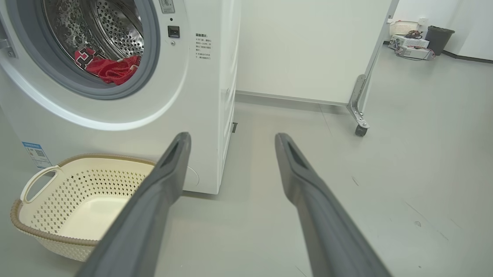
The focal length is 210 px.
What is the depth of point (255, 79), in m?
1.056
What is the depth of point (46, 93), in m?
0.510
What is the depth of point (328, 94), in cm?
103.7
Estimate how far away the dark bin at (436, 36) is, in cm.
252.0
